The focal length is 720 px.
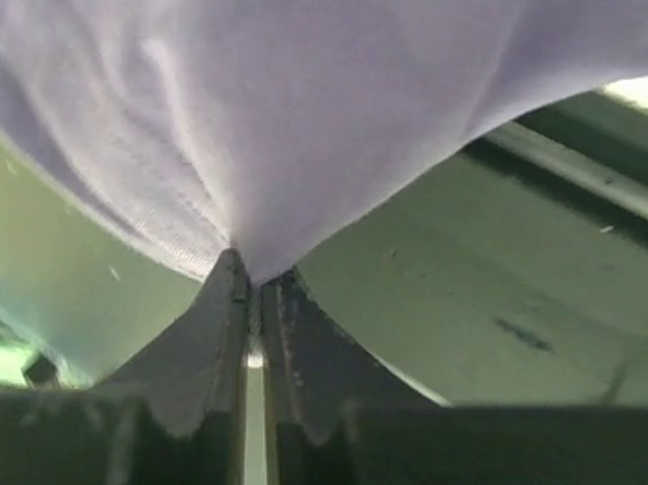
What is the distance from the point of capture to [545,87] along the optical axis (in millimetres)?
164

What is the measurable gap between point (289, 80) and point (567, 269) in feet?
0.355

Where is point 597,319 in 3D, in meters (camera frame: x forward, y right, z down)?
(0.232, 0.085, 0.024)

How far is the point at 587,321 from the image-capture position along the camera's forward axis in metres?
0.235

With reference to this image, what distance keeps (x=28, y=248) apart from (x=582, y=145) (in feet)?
1.361

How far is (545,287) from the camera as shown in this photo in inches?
9.25

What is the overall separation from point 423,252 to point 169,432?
21.9cm

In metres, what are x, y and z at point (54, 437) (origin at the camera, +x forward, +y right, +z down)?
(0.031, -0.012, 0.008)

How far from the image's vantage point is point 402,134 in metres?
0.173

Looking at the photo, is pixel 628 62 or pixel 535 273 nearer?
pixel 628 62

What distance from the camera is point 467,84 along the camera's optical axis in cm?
16.7

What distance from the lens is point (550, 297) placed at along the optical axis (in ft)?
0.776

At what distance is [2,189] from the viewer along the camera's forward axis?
0.447 metres

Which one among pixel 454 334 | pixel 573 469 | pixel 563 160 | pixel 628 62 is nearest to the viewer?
pixel 573 469

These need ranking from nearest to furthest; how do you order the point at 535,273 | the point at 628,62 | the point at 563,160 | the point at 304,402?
1. the point at 304,402
2. the point at 628,62
3. the point at 563,160
4. the point at 535,273

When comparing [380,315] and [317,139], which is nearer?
[317,139]

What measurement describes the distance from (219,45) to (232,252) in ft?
0.227

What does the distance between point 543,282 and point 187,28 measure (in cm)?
13.5

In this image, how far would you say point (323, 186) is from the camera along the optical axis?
0.171 meters

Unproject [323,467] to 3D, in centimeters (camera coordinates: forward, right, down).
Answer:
(4.0, 0.0, 1.2)

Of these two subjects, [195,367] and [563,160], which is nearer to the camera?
[195,367]

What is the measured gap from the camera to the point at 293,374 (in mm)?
82
